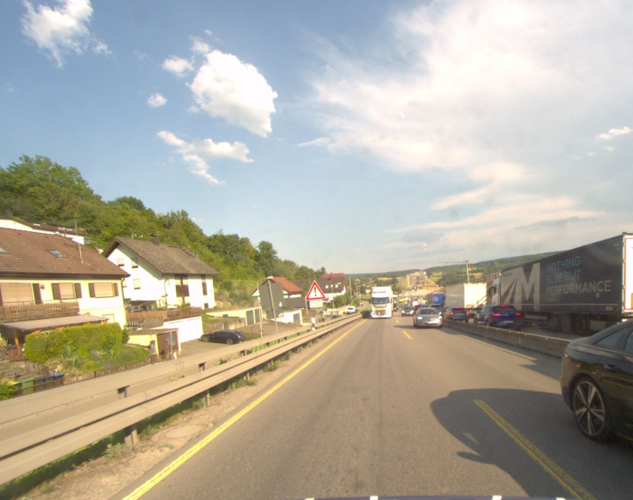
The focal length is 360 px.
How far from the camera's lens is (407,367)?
9.22 m

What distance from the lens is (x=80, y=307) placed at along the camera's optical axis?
32.0 m

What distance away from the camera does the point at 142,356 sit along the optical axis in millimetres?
29778

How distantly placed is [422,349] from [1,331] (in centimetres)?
2748

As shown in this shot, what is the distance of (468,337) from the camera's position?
54.6ft

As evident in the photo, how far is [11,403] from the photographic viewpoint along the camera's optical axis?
19413mm

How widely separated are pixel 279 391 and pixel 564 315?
48.6 feet

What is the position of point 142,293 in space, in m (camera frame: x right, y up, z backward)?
(-22.42, -6.25, -52.44)

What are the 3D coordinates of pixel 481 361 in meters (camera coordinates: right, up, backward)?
(4.72, -3.11, -9.36)

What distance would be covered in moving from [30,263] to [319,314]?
48148 millimetres

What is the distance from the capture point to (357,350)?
14.0m

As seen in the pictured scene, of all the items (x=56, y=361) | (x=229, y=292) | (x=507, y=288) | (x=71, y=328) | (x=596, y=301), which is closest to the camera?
(x=596, y=301)

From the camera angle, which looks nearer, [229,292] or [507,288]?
[507,288]

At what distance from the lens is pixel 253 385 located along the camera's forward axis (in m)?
8.86

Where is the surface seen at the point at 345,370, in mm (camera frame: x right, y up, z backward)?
(815, -3272, -9524)

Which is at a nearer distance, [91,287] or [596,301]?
[596,301]

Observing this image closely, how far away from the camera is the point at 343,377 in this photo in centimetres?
860

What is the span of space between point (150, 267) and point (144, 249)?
131 inches

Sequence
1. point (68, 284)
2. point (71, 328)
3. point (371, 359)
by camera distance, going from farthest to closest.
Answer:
point (68, 284) > point (71, 328) > point (371, 359)

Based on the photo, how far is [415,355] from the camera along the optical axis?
11.4m

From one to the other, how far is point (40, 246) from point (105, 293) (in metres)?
5.51

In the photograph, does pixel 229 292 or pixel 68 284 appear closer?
pixel 68 284

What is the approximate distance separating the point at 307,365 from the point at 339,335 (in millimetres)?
11593
